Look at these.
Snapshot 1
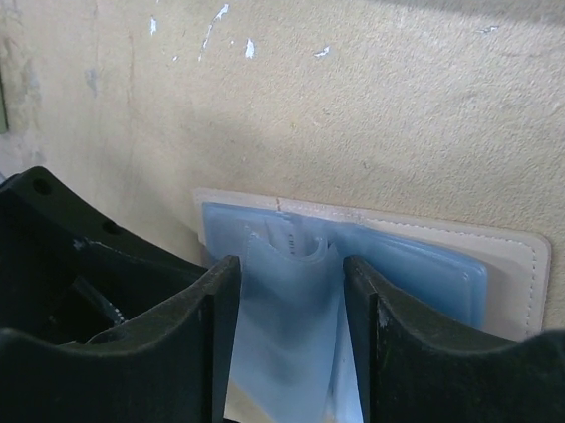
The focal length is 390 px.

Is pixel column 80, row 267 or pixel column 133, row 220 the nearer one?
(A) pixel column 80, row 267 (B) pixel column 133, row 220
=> A
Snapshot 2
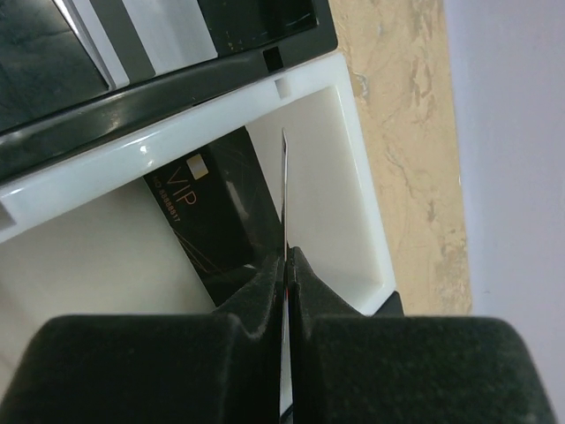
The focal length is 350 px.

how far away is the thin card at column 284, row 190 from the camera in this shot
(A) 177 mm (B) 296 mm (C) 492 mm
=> A
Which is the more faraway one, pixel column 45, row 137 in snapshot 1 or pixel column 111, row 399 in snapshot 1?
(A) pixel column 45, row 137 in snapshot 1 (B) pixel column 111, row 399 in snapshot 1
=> A
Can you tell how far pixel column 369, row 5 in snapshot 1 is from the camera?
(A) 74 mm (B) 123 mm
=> B
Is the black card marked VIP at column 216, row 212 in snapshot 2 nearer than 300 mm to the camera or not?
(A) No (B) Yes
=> B
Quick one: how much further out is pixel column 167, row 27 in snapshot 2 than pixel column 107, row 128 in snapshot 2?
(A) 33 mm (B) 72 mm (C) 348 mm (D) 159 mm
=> B
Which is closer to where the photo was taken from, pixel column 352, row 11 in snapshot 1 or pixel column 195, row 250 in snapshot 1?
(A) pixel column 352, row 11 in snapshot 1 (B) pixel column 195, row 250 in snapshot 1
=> A
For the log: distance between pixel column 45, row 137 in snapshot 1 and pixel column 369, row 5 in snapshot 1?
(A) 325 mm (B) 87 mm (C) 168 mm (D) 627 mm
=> A
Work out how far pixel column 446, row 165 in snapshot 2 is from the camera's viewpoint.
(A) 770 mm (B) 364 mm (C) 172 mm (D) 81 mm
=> B
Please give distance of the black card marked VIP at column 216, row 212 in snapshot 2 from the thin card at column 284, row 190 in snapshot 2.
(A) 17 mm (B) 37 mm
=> B
